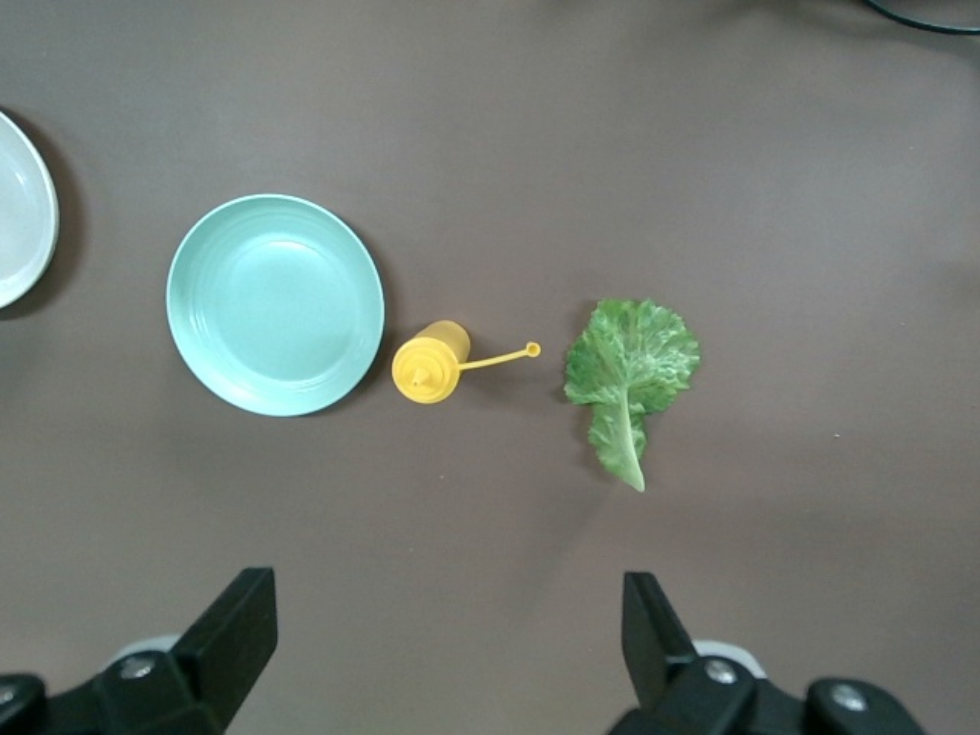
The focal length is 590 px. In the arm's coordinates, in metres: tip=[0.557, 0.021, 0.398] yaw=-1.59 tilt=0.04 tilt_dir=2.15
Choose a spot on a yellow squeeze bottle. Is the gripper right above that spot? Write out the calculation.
Yellow squeeze bottle: pixel (431, 360)
Where the gripper would land: (493, 373)
Gap right in the image ≈ -0.040 m
Gap up in the image ≈ 0.032 m
Image right, in the arm's axes = (cos(yaw), sin(yaw)) = (cos(-1.59), sin(-1.59)) = (-0.019, -1.000)
Image up, in the arm's axes = (-sin(yaw), cos(yaw)) = (1.000, -0.019)
Move = gap right × image right + gap up × image up = -0.040 × (-0.019, -1.000) + 0.032 × (1.000, -0.019) = (0.033, 0.039) m
New position = tip + move = (0.557, 0.021) + (0.033, 0.039) = (0.590, 0.060) m
Distance to move = √(0.033² + 0.039²) = 0.051 m
Lined up (within 0.02 m)? 0.051 ≥ 0.02, so no
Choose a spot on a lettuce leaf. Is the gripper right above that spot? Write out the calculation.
Lettuce leaf: pixel (634, 359)
Where the gripper would land: (493, 373)
Gap right in the image ≈ 0.129 m
Gap up in the image ≈ 0.015 m
Image right, in the arm's axes = (cos(yaw), sin(yaw)) = (cos(-1.59), sin(-1.59)) = (-0.019, -1.000)
Image up, in the arm's axes = (-sin(yaw), cos(yaw)) = (1.000, -0.019)
Move = gap right × image right + gap up × image up = 0.129 × (-0.019, -1.000) + 0.015 × (1.000, -0.019) = (0.013, -0.129) m
New position = tip + move = (0.557, 0.021) + (0.013, -0.129) = (0.570, -0.108) m
Distance to move = √(0.013² + (-0.129)²) = 0.130 m
Lined up (within 0.02 m)? 0.130 ≥ 0.02, so no
